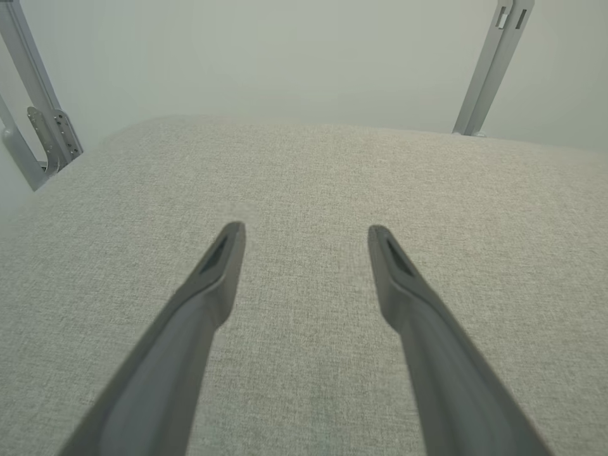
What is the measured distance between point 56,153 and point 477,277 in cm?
89.0

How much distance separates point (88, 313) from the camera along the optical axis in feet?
0.66

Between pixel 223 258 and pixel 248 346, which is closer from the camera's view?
pixel 223 258

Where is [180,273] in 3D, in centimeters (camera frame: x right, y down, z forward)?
(-9.0, 3.3, 22.4)

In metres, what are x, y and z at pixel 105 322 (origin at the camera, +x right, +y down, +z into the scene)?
(-0.128, 0.061, 0.196)

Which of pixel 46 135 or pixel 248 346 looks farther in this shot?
pixel 46 135

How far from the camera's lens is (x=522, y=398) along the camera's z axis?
0.586 ft

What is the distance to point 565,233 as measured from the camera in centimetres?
27.2

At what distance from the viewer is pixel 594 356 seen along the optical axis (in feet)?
0.64

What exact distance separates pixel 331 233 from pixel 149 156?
230mm

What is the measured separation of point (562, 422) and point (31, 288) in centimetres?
34.8

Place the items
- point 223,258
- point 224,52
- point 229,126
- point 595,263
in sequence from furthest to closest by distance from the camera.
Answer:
point 224,52 > point 229,126 > point 595,263 > point 223,258

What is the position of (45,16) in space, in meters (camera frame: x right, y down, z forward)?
(-0.480, -0.393, 0.525)

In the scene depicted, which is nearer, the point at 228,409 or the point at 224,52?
the point at 228,409

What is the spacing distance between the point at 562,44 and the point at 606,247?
0.58m

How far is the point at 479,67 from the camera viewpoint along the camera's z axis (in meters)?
0.63

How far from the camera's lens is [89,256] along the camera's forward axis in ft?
0.77

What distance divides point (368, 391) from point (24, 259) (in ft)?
0.89

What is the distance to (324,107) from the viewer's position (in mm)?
680

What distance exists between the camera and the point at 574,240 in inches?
10.45

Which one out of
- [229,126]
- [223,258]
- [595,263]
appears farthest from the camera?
[229,126]

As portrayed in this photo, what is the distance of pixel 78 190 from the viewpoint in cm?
29.8

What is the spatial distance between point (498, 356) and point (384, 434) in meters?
0.09
